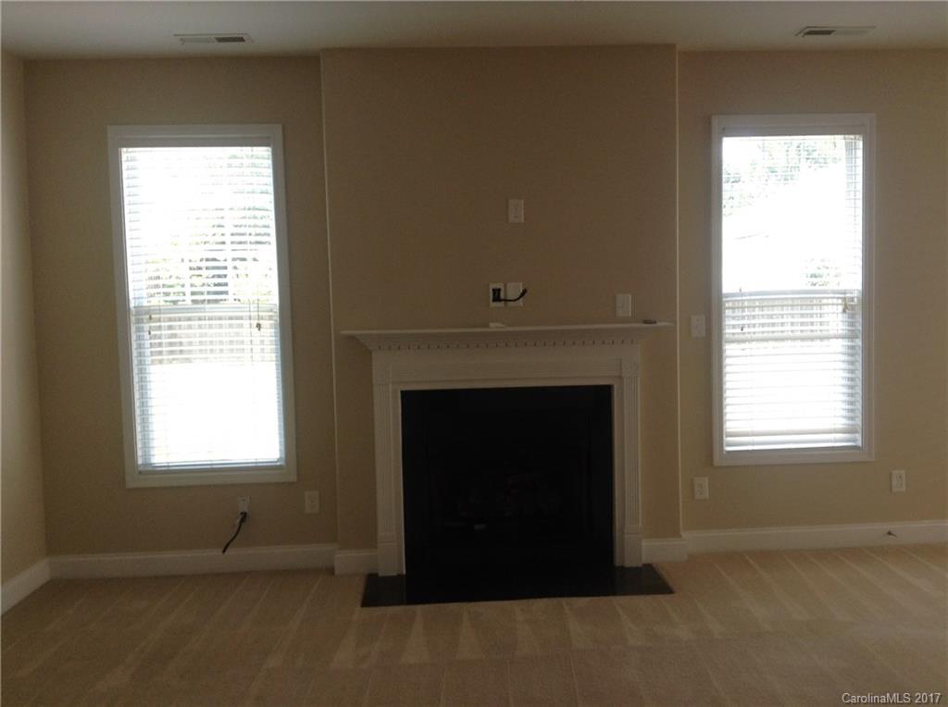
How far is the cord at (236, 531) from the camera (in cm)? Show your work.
Edge pixels: (246, 511), (224, 554)
Real span ≈ 26.0 cm
Span in pixels = √((246 - 224)² + (554 - 511)²) = 48 px
Focal length ≈ 900 px
Distance = focal length × real span / span in pixels = 900 × 26.0 / 48 = 487.5 cm
